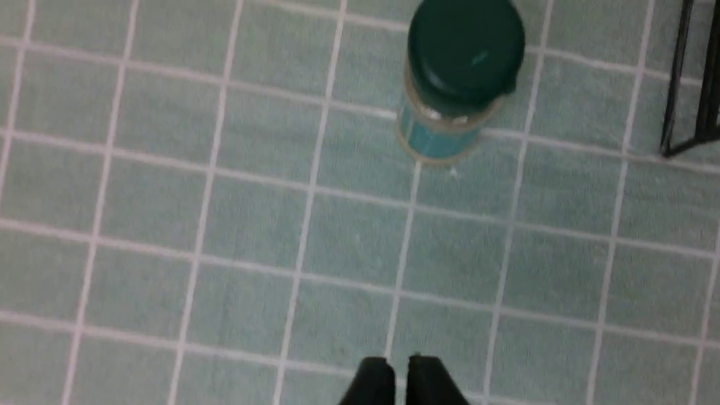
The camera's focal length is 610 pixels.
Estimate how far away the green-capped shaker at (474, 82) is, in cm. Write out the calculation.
Real span ≈ 3.5 cm
Opposite edges: (405, 73), (515, 88)
Apparent span = √((515 − 405)² + (88 − 73)²) = 111 px
Distance = focal length × real span / apparent span = 610 × 3.5 / 111 = 19.2 cm
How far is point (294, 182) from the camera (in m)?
0.289
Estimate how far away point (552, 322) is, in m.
0.287
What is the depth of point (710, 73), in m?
0.251
